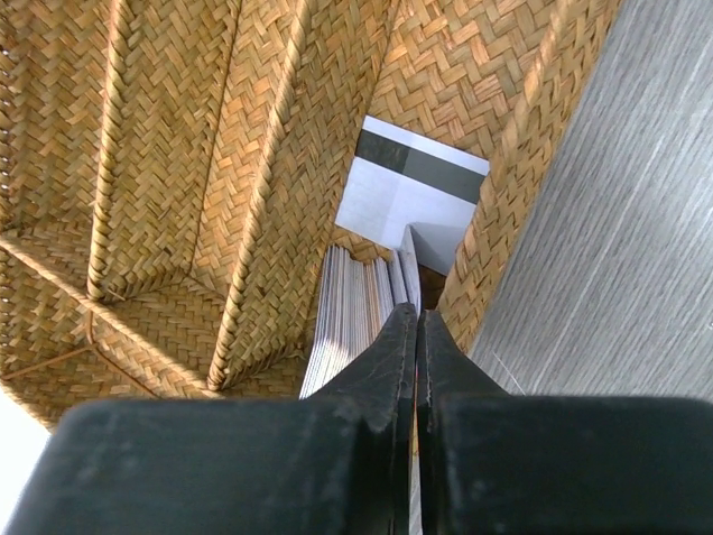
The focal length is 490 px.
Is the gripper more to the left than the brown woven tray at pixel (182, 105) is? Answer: no
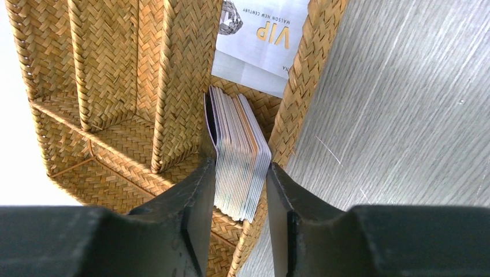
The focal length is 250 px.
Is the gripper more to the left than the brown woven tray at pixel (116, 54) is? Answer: no
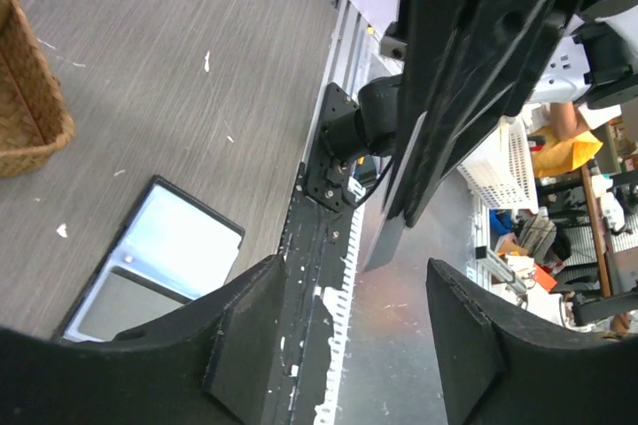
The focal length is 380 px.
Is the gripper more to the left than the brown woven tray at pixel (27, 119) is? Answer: no
